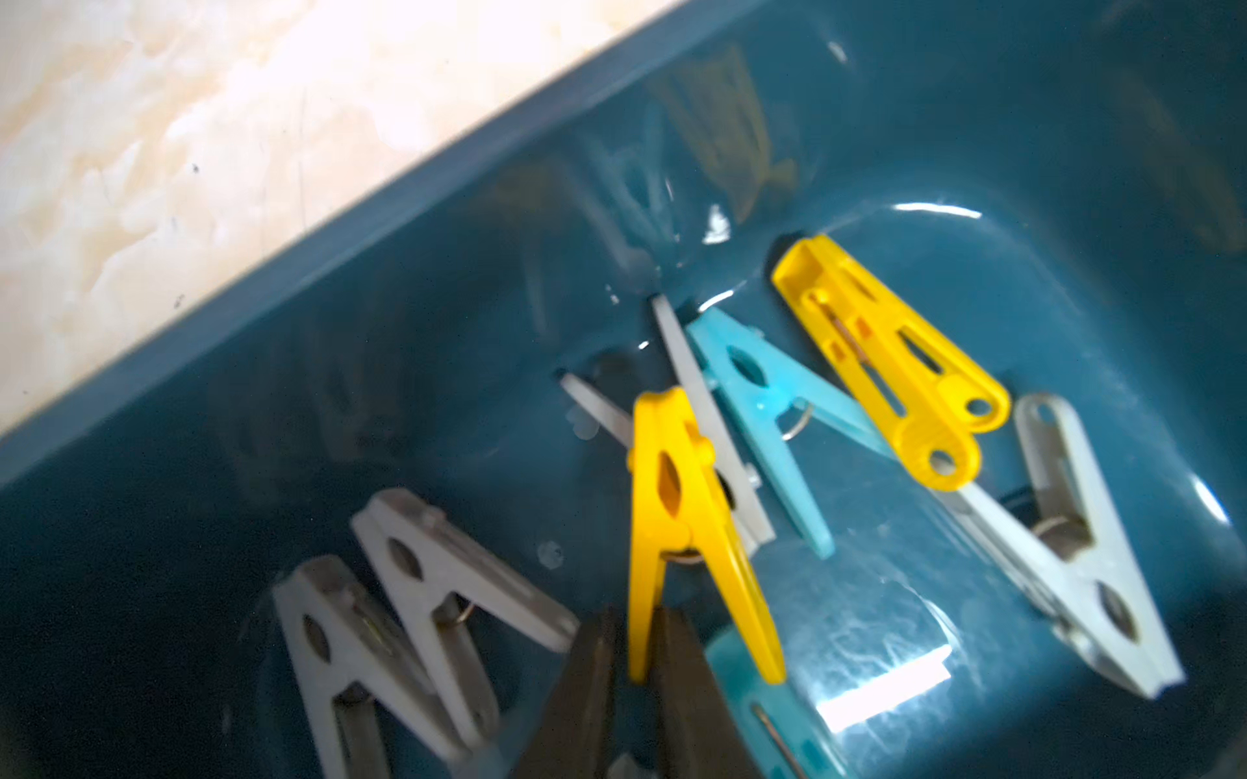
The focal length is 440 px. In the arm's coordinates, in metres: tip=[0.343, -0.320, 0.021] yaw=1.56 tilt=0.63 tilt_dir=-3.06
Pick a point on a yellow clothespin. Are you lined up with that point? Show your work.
Yellow clothespin: at (680, 526)
Spot straight below the gripper: (631, 632)
Gap right in the image ≈ 0.011 m
Gap up in the image ≈ 0.022 m
Image right, in the arm's axes = (cos(yaw), sin(yaw)) = (cos(1.56), sin(1.56)) = (0.011, 1.000)
Image up, in the arm's axes = (-sin(yaw), cos(yaw)) = (-1.000, 0.011)
Move = gap right × image right + gap up × image up = 0.011 × (0.011, 1.000) + 0.022 × (-1.000, 0.011) = (-0.022, 0.011) m
New position = tip + move = (0.343, -0.320) + (-0.022, 0.011) = (0.321, -0.309) m
Distance to move = √((-0.022)² + 0.011²) = 0.025 m
Lined up (within 0.02 m)? 0.025 ≥ 0.02, so no
